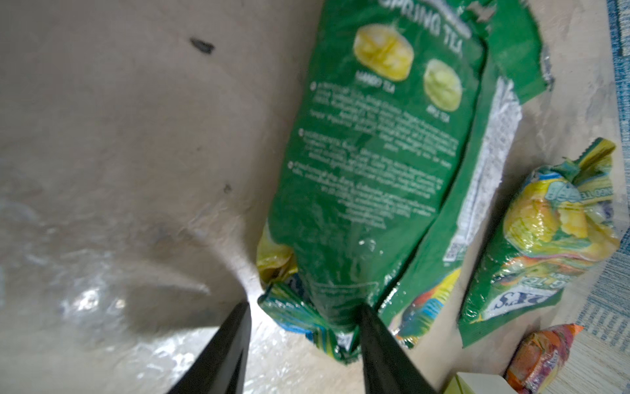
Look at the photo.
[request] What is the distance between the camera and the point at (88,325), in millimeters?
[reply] The point at (88,325) sits about 72 mm away.
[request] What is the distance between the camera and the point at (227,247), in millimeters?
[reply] The point at (227,247) sits about 86 mm away.
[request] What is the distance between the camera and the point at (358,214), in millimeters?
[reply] The point at (358,214) sits about 69 mm away.
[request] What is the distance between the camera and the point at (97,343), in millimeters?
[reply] The point at (97,343) sits about 74 mm away.
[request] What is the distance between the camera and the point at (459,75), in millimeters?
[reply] The point at (459,75) sits about 71 mm away.
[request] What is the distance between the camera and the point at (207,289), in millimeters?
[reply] The point at (207,289) sits about 87 mm away.
